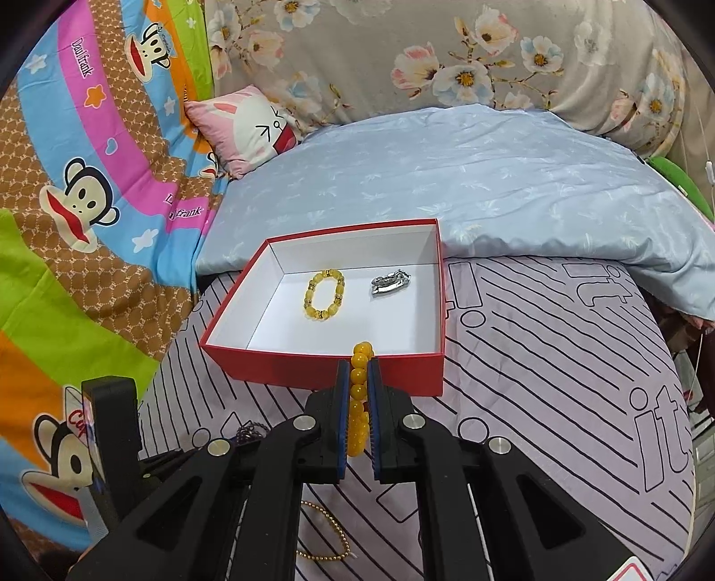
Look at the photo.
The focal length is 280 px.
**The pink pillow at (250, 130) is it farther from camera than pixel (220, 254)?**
Yes

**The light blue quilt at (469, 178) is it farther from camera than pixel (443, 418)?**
Yes

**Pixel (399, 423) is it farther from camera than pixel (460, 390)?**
No

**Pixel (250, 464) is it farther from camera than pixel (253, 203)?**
No

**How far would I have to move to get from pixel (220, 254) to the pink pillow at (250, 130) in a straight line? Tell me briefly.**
Just about 597 millimetres.

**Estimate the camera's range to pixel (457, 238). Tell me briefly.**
319 millimetres from the camera.

